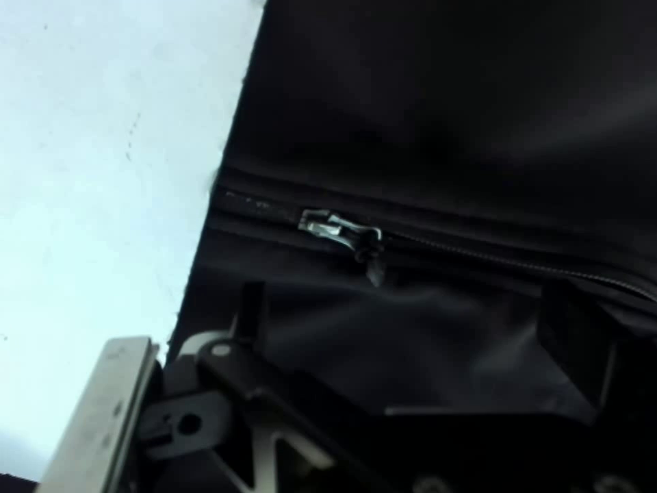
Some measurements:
- What's the depth to the spot at (x=177, y=375)? Give it in inches.
- 4.4 inches
- Q: distance between the silver metal zipper slider at pixel (x=334, y=228) and the black fabric jacket at pixel (x=493, y=123)? Give it in inches.
- 2.4 inches
- Is the silver metal zipper slider at pixel (x=334, y=228) out past 10 inches from the camera? Yes or no?
- no
- How far off is the black fabric jacket at pixel (x=493, y=123) from whoever took this picture? Give it in inches.
- 6.3 inches
- 3.4 inches — is the spot at (x=415, y=292) closer than that to the camera? Yes or no?
- no
- How far off is the spot at (x=589, y=83) from whoever took this picture? Give it in inches.
- 6.1 inches
